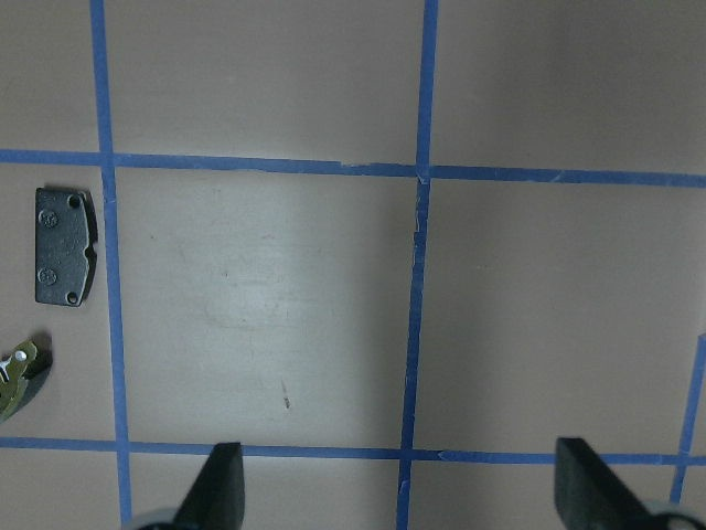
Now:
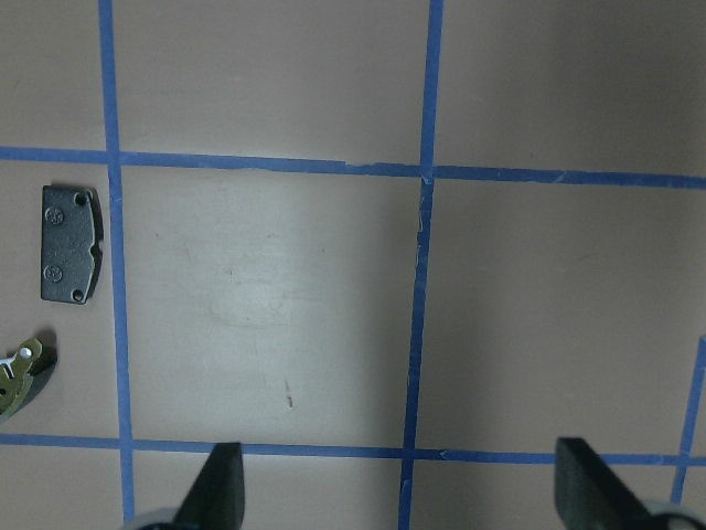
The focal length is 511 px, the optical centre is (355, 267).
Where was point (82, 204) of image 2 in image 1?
[75, 207]
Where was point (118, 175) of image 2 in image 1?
[112, 176]
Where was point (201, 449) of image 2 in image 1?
[198, 451]
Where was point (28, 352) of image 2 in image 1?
[23, 355]
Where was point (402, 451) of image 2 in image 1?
[399, 451]
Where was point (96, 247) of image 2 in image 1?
[90, 250]
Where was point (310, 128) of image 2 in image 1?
[305, 128]
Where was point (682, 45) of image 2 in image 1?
[680, 42]
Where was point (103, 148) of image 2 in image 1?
[96, 150]
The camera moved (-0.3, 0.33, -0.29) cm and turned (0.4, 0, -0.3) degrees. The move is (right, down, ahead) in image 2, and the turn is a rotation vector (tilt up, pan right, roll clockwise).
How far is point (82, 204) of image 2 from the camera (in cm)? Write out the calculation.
Match in image 1: (75, 207)
Lens distortion: small
Without the rotation = (75, 207) rotated by (-0.4, 0, 0.3) degrees = (76, 209)
Shift in x = 76 - 82 = -6 px, too small to triangulate
Depth by eye ≈ 38.8 cm
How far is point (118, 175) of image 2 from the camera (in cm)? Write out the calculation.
Match in image 1: (112, 176)
Lens distortion: small
Without the rotation = (112, 176) rotated by (-0.4, 0, 0.3) degrees = (113, 178)
Shift in x = 113 - 118 = -5 px, too small to triangulate
Depth by eye ≈ 39.2 cm
